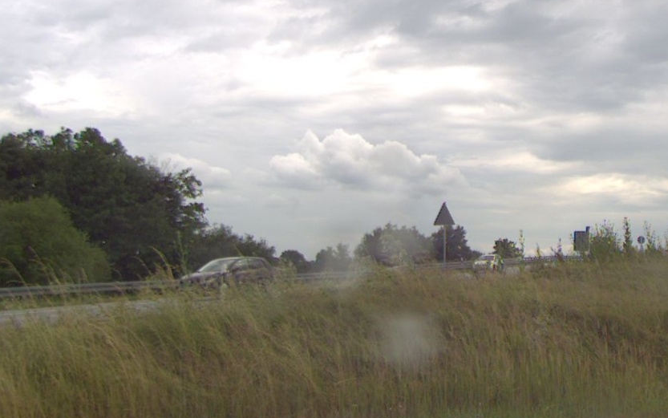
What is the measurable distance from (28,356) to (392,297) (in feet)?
16.8

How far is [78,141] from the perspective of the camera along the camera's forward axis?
76.6 m

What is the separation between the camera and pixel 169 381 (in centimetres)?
847

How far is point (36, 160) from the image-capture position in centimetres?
7660

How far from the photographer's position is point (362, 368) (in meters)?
9.22

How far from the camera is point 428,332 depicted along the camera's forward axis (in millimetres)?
9973

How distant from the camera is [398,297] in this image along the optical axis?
463 inches

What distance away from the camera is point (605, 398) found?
356 inches

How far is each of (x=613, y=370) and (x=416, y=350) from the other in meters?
2.64

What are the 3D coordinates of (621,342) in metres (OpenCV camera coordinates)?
(4.28, 1.90, 11.24)

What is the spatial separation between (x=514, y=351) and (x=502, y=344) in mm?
1036

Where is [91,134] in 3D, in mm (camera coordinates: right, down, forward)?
(-22351, -6612, 77456)

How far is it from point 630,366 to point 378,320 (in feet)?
11.1

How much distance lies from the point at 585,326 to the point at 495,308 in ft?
5.03

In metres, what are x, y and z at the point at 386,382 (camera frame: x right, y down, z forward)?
(0.62, 1.90, 8.95)

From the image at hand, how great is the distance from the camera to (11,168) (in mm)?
76816

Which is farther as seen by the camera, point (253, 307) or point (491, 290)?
point (491, 290)

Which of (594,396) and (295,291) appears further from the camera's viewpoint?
(295,291)

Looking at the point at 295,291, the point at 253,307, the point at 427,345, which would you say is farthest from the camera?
the point at 295,291

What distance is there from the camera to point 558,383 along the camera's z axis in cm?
955

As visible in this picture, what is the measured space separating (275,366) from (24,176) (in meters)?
70.3

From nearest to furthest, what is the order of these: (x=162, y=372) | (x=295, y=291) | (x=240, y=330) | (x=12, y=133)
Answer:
1. (x=162, y=372)
2. (x=240, y=330)
3. (x=295, y=291)
4. (x=12, y=133)

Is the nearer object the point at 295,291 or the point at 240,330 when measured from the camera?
the point at 240,330
